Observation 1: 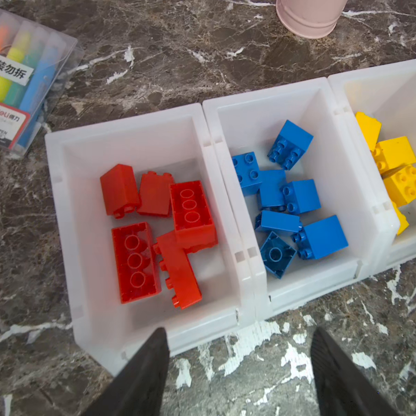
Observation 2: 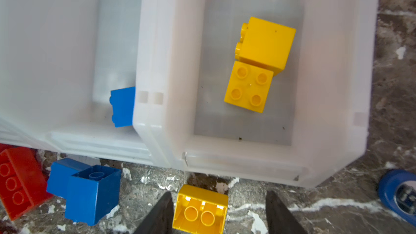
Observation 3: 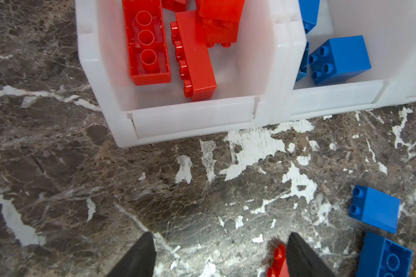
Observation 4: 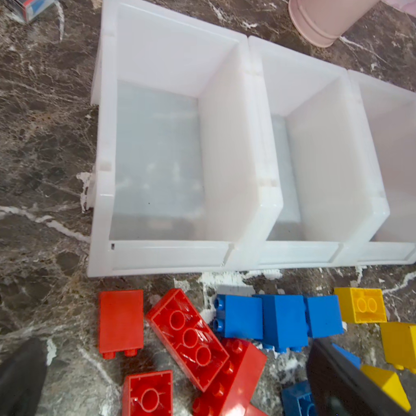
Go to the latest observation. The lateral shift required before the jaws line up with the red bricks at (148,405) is 1.6 cm to the left.
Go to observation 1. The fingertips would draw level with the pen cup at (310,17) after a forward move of 31.4 cm.
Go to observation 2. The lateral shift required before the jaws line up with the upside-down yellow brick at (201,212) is 1.5 cm to the left.
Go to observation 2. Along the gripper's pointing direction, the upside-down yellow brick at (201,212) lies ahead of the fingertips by 3.5 cm.
